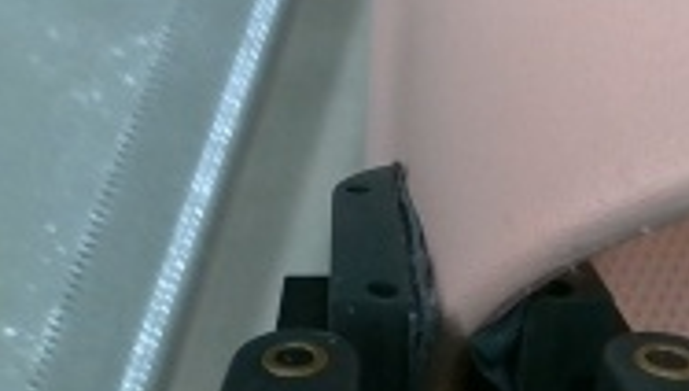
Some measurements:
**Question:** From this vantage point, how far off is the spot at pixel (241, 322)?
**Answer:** 7.5 in

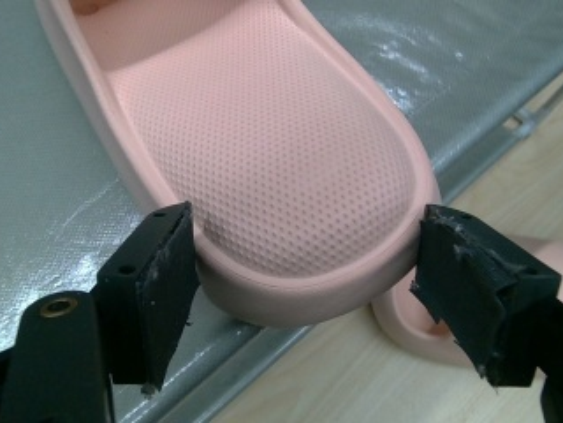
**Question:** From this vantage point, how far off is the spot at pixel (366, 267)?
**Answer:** 3.9 in

